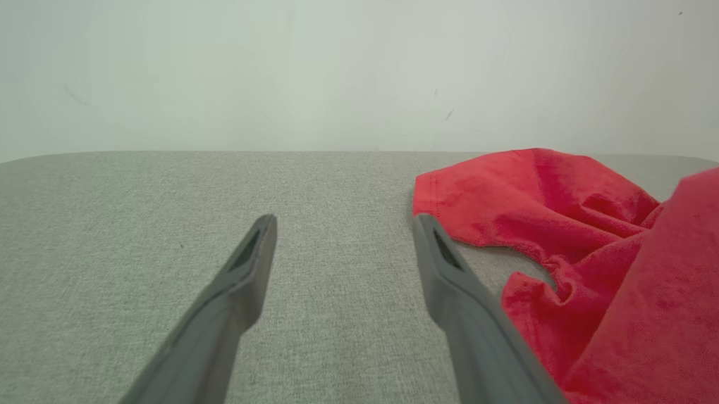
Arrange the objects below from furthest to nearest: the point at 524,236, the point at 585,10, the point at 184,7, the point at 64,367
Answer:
the point at 585,10
the point at 184,7
the point at 524,236
the point at 64,367

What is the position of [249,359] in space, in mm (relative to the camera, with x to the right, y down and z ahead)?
(-53, 75, 162)

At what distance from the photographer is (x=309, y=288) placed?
0.653ft

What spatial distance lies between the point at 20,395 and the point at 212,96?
410 mm

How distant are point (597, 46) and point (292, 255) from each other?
58.9 centimetres

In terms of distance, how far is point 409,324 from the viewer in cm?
18.6

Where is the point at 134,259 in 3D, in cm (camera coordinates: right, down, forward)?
(-14.2, 3.6, 20.7)

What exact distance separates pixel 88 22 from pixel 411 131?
1.527ft

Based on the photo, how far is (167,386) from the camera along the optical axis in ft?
0.183

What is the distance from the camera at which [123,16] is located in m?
0.397

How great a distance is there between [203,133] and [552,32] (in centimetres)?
54.1

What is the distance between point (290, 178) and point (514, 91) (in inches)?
16.59

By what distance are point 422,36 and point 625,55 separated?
1.133 ft

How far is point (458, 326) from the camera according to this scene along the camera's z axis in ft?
0.249

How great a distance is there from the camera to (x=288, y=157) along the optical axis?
13.89 inches

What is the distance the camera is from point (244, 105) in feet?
1.580

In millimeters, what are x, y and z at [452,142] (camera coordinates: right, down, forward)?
(153, -99, 580)

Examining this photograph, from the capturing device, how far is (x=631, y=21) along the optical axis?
526mm

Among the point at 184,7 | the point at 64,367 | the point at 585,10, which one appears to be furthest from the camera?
the point at 585,10

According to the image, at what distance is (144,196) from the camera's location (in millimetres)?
267

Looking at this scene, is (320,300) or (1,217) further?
(1,217)

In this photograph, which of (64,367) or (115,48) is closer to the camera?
(64,367)

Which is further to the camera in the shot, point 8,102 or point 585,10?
point 585,10
